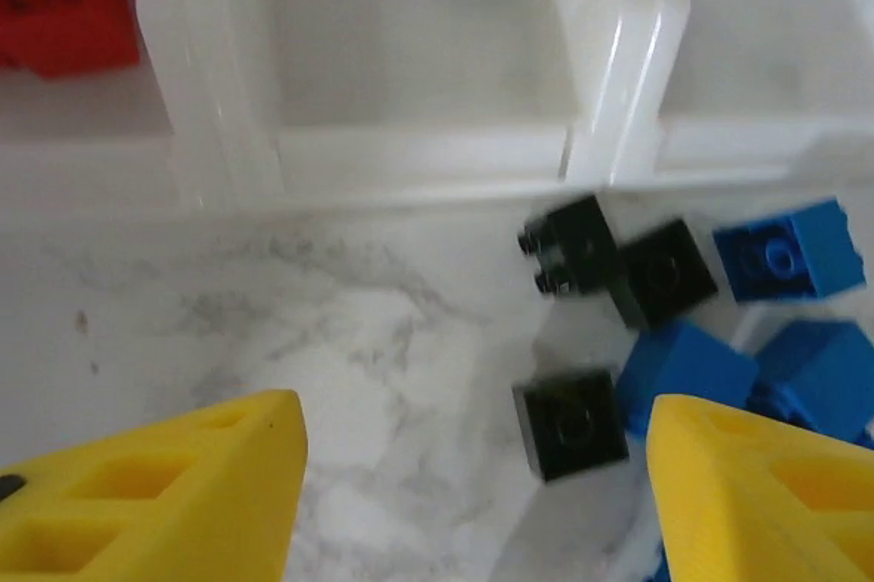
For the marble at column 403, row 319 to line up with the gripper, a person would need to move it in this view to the right.
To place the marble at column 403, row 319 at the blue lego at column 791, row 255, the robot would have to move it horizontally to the right in the image.
